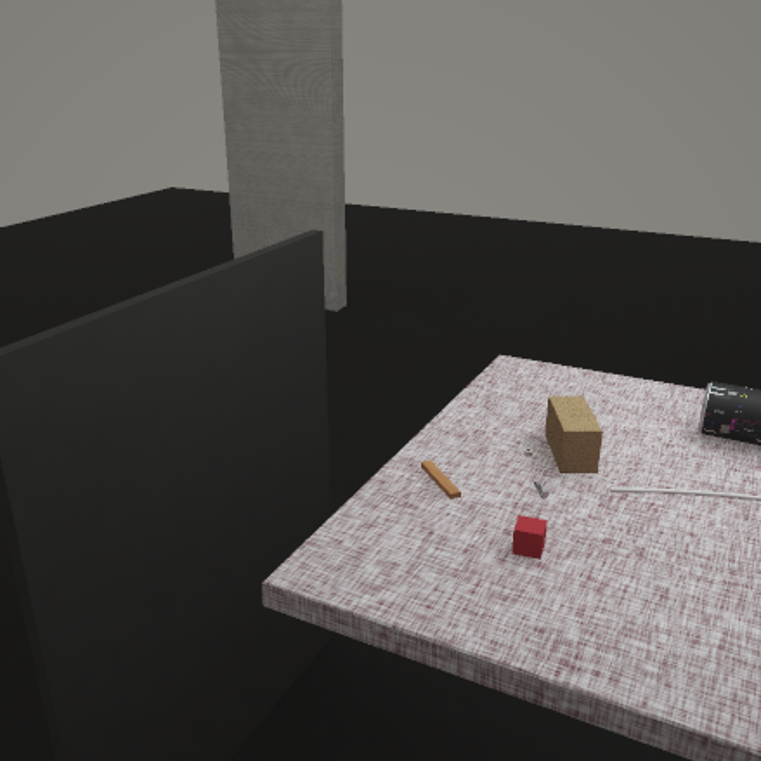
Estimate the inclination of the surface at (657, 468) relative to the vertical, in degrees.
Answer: 90 degrees
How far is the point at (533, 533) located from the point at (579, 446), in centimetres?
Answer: 18 cm
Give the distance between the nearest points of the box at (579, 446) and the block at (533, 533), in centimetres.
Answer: 15 cm
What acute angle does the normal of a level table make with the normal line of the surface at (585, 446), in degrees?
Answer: 90 degrees
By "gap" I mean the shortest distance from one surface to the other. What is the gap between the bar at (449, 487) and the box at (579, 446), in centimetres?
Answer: 13 cm
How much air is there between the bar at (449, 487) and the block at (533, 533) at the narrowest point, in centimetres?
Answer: 9 cm
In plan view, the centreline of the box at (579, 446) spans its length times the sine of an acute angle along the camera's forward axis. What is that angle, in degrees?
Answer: 89 degrees
